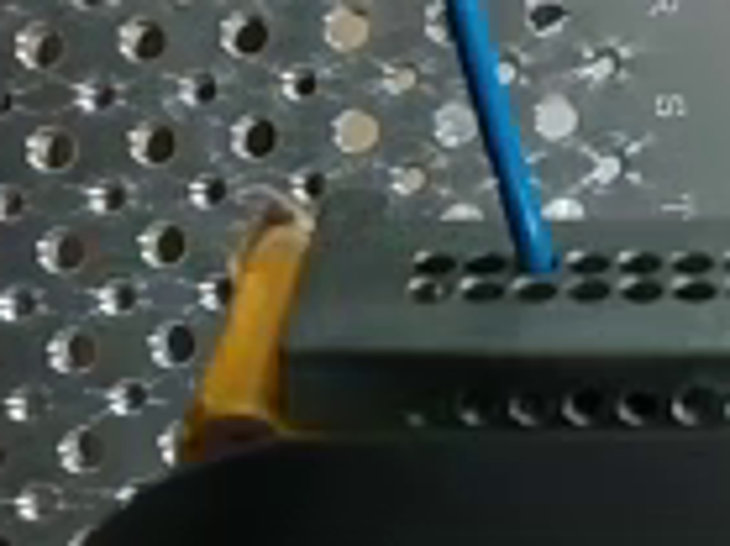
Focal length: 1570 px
### Depth estimate for the spot at pixel <181, 128>, please. Give it in inches. Just the number.
12.6

### What distance separates the spot at pixel <569, 86> from the camera in inches? Just the number.
12.3

### How far away from the viewer does the spot at pixel <506, 2> sit in inches? Just the number.
12.4

### Estimate how far the spot at pixel <301, 49> lies from the spot at pixel <181, 270> in the physical scene. Give it in inches. Just the number.
2.0

### Tell me the distance between the camera and the spot at pixel <81, 170>. Give it in inches. Just the number.
12.7

### Roughly how far is the spot at pixel <569, 86> from the spot at pixel <81, 170> in the actual scene in inches? Just the number.
3.9

